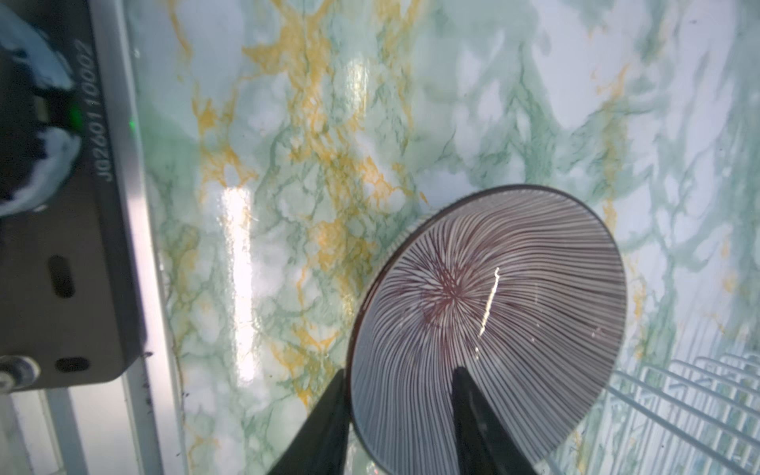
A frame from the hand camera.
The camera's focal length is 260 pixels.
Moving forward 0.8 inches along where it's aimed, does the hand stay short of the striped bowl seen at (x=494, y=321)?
Yes

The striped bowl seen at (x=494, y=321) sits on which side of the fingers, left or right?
Right

